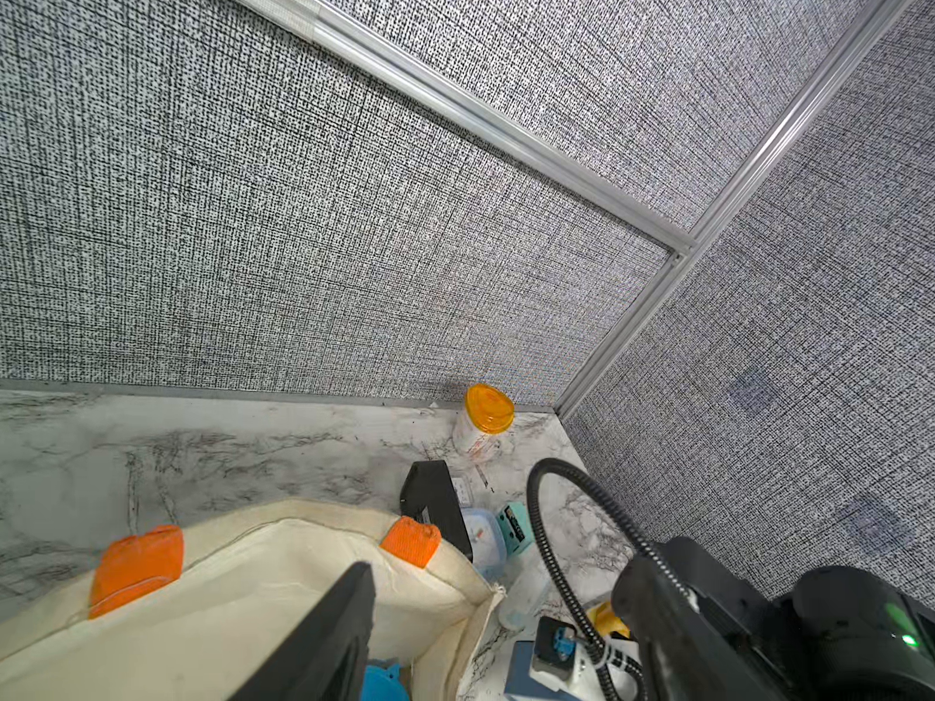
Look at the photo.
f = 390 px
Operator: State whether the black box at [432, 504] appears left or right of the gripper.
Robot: left
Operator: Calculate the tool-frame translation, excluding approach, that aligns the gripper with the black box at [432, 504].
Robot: 8.0 cm left, then 28.9 cm down
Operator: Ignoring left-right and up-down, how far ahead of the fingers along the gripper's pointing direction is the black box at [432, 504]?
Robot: around 29.9 cm
